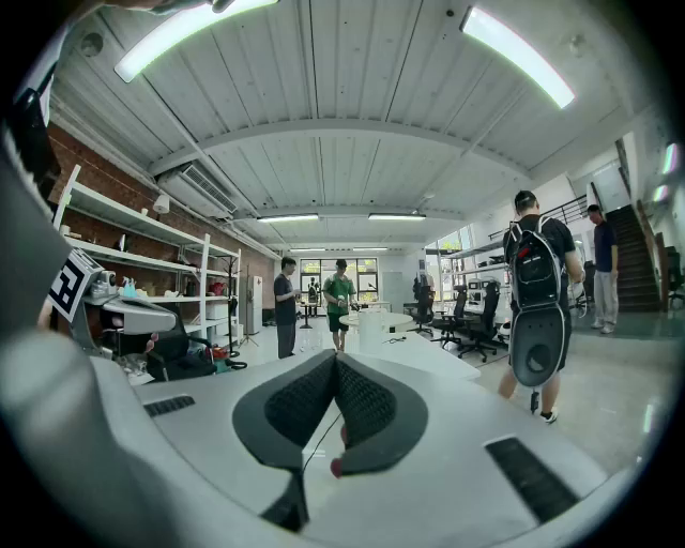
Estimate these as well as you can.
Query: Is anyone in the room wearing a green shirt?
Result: Yes, one person is.
Query: Hey, which is nearer the camera, the point seen at <370, 328> or the surface at <417, 138>?
Result: point seen at <370, 328>
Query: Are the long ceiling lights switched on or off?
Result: The long ceiling lights are switched on.
Query: Along the viewing direction, how far away is the surface at <318, 268> (cm)? Leave out the unit.
Result: 502
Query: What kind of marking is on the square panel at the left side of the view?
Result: It has a blocky black-and-white marker pattern, like a fiducial tag.
